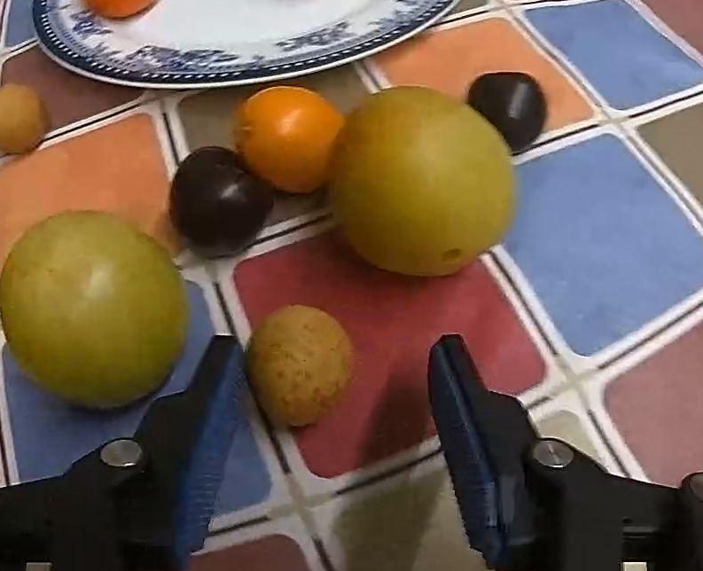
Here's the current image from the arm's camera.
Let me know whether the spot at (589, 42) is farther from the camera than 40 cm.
No
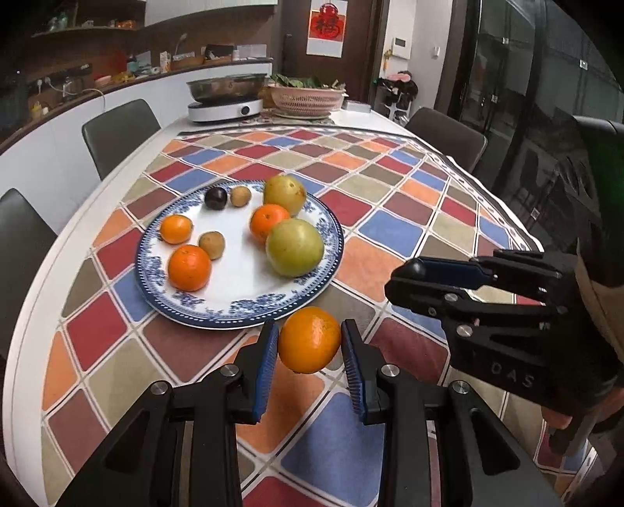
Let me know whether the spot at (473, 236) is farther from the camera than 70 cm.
No
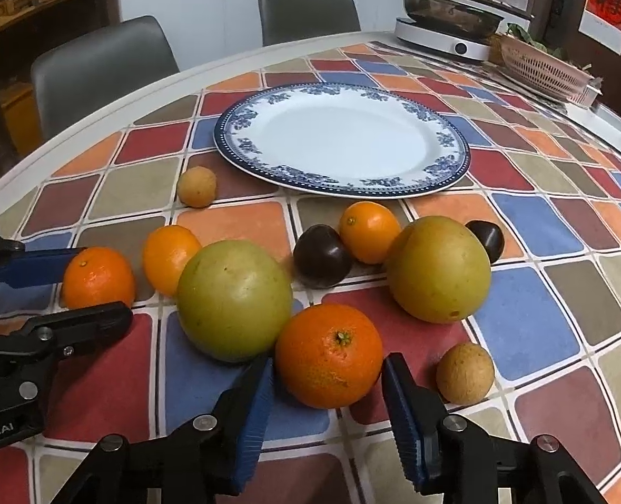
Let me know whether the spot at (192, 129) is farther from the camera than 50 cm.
No
